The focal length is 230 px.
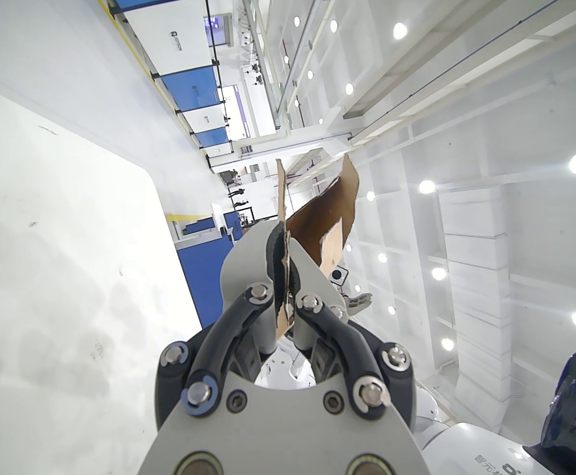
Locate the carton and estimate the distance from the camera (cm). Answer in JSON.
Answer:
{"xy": [330, 209], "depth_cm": 15.6}

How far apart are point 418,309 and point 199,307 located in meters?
5.772

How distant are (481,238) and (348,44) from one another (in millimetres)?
4765

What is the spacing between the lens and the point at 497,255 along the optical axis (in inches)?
145.46

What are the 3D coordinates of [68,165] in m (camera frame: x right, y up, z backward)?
(-0.317, 0.105, -0.308)

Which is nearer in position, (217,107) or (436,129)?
(436,129)

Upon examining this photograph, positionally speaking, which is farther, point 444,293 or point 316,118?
point 316,118

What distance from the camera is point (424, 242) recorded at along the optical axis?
4951 millimetres

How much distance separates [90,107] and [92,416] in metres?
2.257

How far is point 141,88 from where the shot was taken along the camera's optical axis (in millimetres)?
2952

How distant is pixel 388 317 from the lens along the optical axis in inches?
256.50

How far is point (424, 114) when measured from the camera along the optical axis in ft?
14.170

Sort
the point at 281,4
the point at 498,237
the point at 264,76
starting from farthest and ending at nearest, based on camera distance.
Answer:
the point at 264,76
the point at 281,4
the point at 498,237

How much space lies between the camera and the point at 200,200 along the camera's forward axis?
4659mm

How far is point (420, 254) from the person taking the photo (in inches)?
195.61

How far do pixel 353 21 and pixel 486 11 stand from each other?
252.9 centimetres

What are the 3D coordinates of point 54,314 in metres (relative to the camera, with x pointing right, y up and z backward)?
(-0.250, -0.081, -0.223)

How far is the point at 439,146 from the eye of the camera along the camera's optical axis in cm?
432.6
